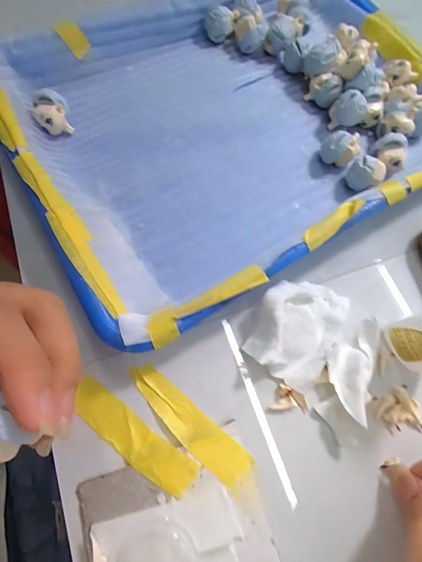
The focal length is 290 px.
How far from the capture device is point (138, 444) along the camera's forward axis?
16.2 centimetres

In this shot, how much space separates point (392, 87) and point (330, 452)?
11.13 inches

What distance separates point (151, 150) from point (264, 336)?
0.16 meters

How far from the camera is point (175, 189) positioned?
214 millimetres

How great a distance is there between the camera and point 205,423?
16.8cm

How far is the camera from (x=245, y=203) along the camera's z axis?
0.21 meters

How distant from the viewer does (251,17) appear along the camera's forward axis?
0.24m

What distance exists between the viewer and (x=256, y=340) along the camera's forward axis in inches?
6.94

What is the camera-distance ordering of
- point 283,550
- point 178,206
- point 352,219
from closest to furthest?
point 283,550
point 352,219
point 178,206

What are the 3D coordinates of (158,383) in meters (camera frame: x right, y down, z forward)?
(-0.031, 0.062, 0.175)

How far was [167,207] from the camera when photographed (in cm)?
21.1

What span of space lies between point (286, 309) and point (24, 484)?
0.967 ft

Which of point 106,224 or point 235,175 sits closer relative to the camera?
point 106,224

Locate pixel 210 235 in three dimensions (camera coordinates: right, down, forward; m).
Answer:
(0.000, -0.032, 0.205)

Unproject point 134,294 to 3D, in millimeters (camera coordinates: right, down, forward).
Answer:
(-48, 8, 183)

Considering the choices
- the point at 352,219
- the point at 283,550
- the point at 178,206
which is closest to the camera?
the point at 283,550

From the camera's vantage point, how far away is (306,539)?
15.5cm

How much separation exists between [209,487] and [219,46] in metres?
0.34

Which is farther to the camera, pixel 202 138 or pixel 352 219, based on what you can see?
pixel 202 138

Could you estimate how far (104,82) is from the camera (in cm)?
24.0

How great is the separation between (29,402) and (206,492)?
11.2cm

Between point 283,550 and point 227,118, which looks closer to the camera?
point 283,550

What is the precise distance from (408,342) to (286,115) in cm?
19.5
